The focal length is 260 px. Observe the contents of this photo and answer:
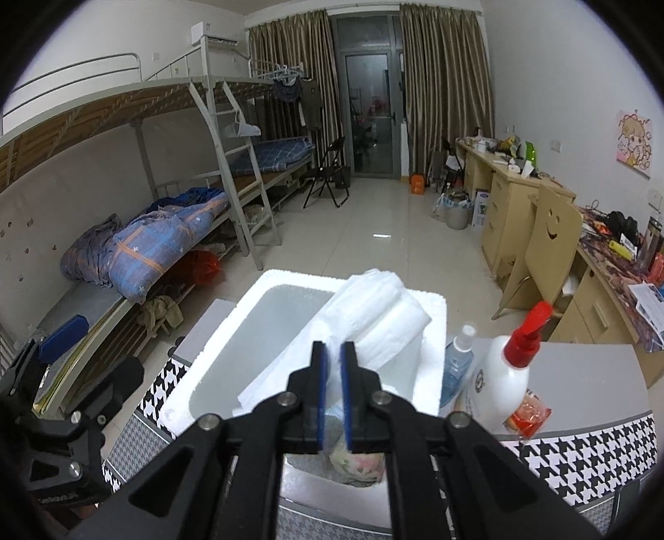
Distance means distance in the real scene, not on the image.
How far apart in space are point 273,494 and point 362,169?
3950 millimetres

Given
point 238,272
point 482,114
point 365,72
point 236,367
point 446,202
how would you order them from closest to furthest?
point 236,367
point 238,272
point 446,202
point 482,114
point 365,72

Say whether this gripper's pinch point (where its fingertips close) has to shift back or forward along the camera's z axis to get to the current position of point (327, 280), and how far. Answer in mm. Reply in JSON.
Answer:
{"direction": "forward", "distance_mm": 102}

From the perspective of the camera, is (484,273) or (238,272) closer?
(484,273)

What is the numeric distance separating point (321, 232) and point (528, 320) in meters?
2.21

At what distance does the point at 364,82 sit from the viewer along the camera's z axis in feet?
8.85

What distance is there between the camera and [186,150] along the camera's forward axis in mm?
2173

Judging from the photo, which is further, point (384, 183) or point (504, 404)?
point (384, 183)

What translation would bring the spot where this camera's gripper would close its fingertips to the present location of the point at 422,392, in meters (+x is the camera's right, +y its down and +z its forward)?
(0.053, 0.030, 0.009)

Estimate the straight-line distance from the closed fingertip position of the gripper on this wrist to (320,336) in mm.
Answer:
12

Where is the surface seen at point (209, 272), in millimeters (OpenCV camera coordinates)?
(-853, -75, 1622)

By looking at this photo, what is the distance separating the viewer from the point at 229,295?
5.486 feet

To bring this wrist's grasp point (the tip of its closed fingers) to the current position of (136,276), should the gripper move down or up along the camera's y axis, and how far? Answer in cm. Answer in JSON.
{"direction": "up", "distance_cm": 6.5}

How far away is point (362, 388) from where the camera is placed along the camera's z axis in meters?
0.08

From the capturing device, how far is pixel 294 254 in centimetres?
202.2

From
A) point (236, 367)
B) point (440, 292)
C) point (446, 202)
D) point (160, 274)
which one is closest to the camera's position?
point (236, 367)

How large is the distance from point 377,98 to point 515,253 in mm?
2810

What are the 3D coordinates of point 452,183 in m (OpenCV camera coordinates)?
(1.327, -1.099, 2.449)

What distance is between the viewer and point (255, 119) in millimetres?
3160

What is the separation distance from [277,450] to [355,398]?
0.104ft

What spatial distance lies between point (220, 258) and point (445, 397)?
76.49 inches

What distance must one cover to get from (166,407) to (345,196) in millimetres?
3070

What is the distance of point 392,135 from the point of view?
10.075 ft

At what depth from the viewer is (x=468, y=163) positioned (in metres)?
2.11

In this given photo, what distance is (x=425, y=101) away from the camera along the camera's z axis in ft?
8.19

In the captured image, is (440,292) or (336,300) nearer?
(336,300)

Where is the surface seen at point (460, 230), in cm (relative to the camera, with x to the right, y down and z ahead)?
(120.5, -49.0, 214.1)
